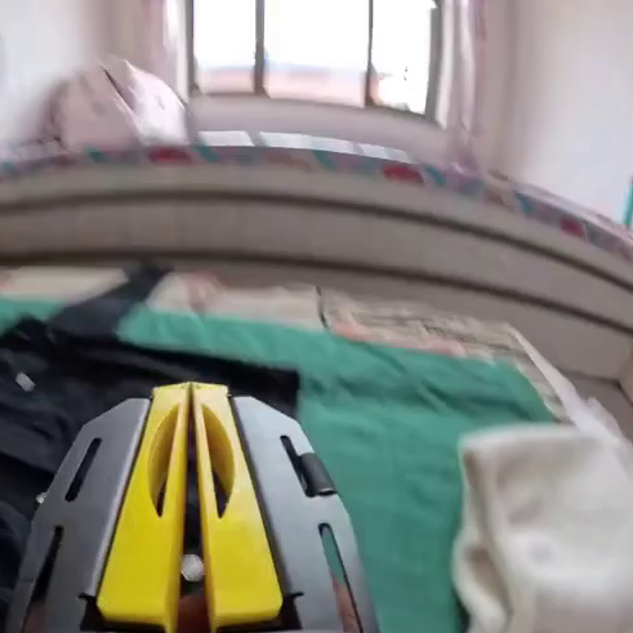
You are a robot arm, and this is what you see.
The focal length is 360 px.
What is the depth value of pixel x=400, y=295 (meters)? Answer in a sentence.
Measured from the camera, pixel x=400, y=295 is 1.6 m away.
What is the depth value of pixel x=35, y=164 (meters)? Answer in a sentence.
Measured from the camera, pixel x=35, y=164 is 1.1 m away.
What is the depth value of pixel x=196, y=321 (meters)? Answer in a sentence.
Measured from the camera, pixel x=196, y=321 is 0.7 m away.
What is the depth value of pixel x=128, y=203 (meters)? Answer in a sentence.
Measured from the camera, pixel x=128, y=203 is 1.3 m away.
What is the depth value of pixel x=164, y=181 (meters)? Answer in a sentence.
Measured from the camera, pixel x=164, y=181 is 1.3 m away.
What is the depth value of pixel x=139, y=103 (meters)? Answer in a sentence.
Measured from the camera, pixel x=139, y=103 is 2.1 m away.
Find the real distance, not the image one, between pixel x=400, y=295 and pixel x=35, y=164. (in meters) Answer in a sentence.
The 3D distance between pixel x=400, y=295 and pixel x=35, y=164 comes to 1.6 m.
Depth of pixel x=57, y=159 from the viewer (meters)? Answer in a sentence.
From the lens, pixel x=57, y=159 is about 1.2 m away.
